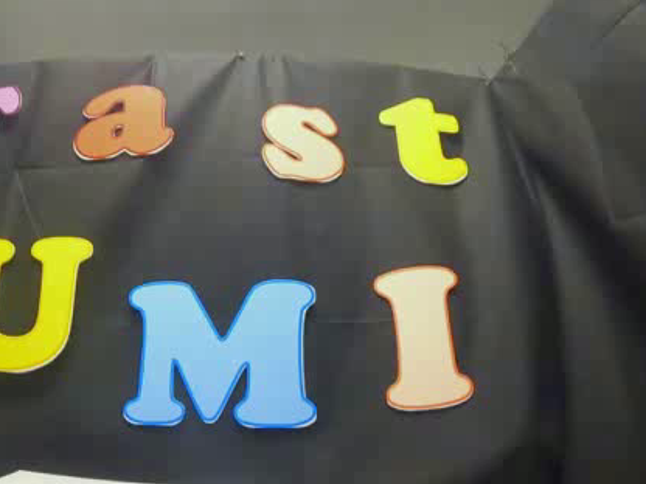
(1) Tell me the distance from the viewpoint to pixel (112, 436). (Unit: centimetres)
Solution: 76.2 centimetres.
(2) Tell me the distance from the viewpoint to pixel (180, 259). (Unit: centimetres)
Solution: 94.3 centimetres.
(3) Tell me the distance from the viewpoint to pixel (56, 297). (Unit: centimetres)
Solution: 86.3 centimetres.
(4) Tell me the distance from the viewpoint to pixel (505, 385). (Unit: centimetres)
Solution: 86.8 centimetres.
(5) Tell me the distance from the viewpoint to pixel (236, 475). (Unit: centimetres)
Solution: 76.6 centimetres.
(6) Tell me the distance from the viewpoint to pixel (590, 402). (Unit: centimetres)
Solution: 77.2 centimetres.
